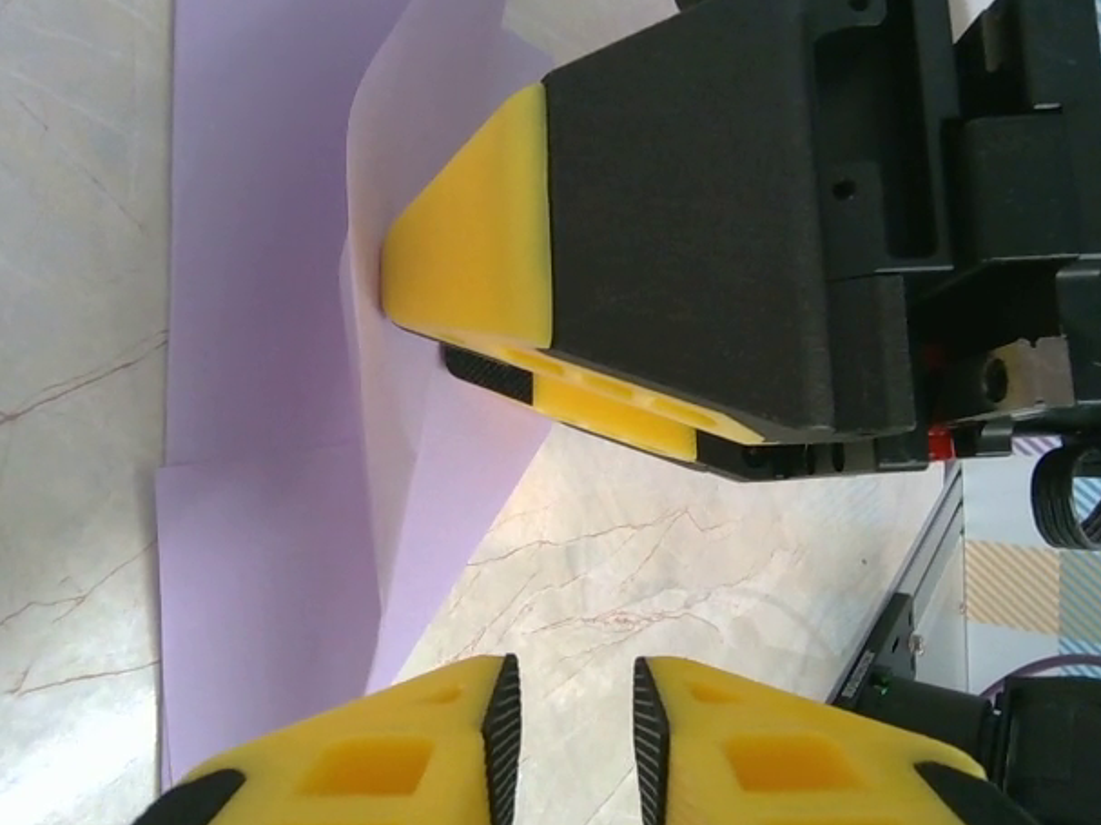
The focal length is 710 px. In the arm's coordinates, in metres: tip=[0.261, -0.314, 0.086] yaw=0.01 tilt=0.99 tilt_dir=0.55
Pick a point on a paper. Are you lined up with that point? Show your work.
Paper: pixel (332, 485)
Going straight down, the gripper lands at: (283, 607)
Offset right in the picture ~ 0.010 m
Offset up in the picture ~ 0.023 m
Picture right, in the arm's axes = (cos(yaw), sin(yaw)) = (cos(0.01), sin(0.01)) = (1.000, 0.010)
Picture up, in the arm's axes = (-sin(yaw), cos(yaw)) = (-0.010, 1.000)
Move = offset right * picture right + offset up * picture up = 0.010 * (1.000, 0.010) + 0.023 * (-0.010, 1.000) = (0.010, 0.023) m
Target = tip + move = (0.261, -0.314) + (0.010, 0.023) = (0.271, -0.291) m
Distance to move = sqrt(0.010**2 + 0.023**2) = 0.025 m
Lined up (within 0.02 m)? 0.025 >= 0.02, so no
